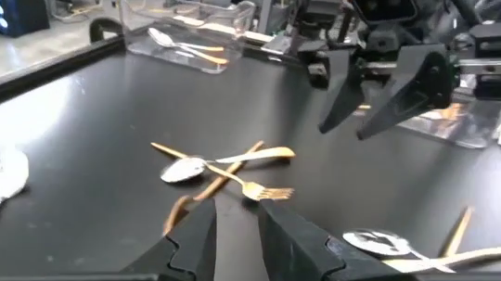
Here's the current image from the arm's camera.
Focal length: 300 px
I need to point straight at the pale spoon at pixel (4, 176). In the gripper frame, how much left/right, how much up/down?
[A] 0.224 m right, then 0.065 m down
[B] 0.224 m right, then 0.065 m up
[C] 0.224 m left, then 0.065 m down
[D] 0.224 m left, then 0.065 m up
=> [C] 0.224 m left, then 0.065 m down
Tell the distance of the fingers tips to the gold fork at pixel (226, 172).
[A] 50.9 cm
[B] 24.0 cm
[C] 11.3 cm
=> [B] 24.0 cm
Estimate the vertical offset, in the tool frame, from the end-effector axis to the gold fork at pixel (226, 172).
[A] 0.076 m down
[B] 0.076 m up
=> [A] 0.076 m down
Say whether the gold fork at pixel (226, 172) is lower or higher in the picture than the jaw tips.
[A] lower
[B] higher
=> [B] higher
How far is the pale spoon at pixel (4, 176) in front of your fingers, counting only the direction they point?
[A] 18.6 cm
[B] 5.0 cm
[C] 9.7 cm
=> [A] 18.6 cm
